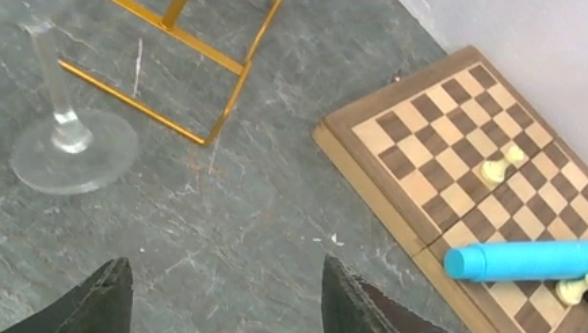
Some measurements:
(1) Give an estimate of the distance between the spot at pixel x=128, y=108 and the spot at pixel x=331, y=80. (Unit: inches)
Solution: roughly 8.8 inches
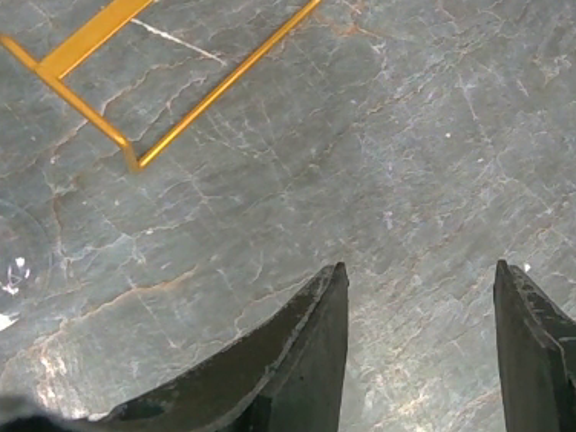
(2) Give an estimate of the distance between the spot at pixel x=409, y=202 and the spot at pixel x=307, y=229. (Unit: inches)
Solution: roughly 2.5 inches
